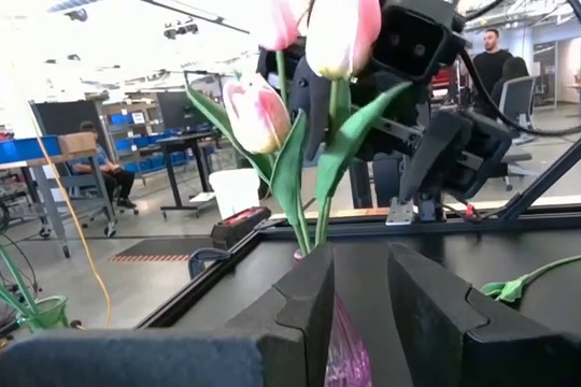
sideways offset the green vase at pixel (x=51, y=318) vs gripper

left by 25.6 centimetres

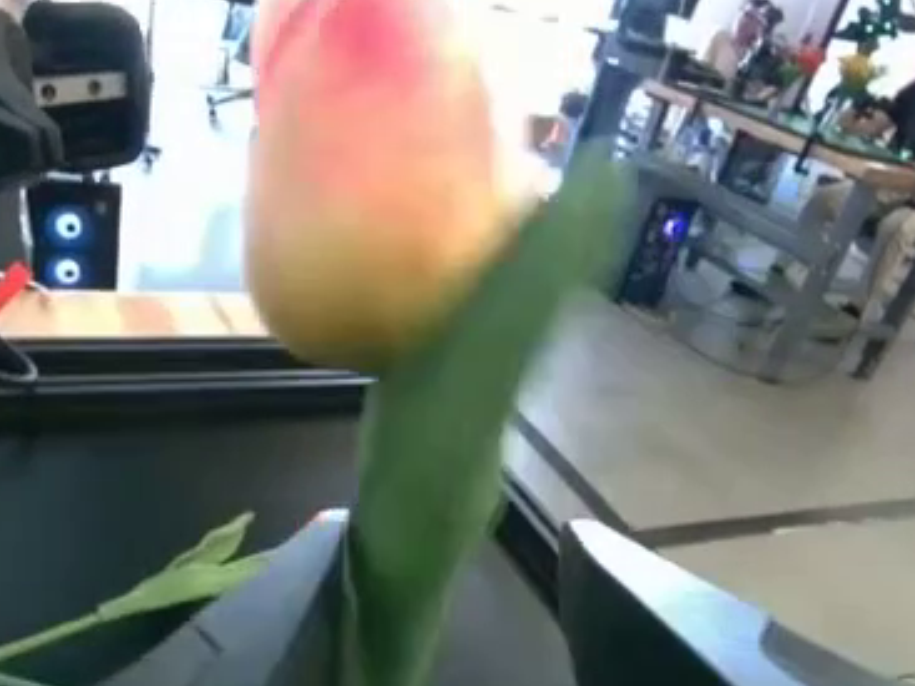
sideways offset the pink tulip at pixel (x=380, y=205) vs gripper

left by 1.2 centimetres

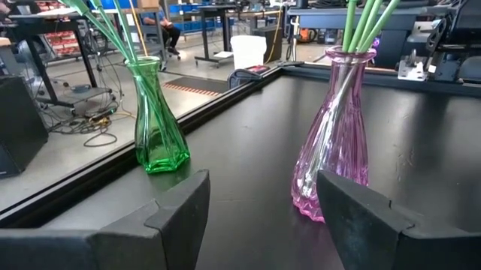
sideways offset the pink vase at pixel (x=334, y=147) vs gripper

right by 6.2 centimetres

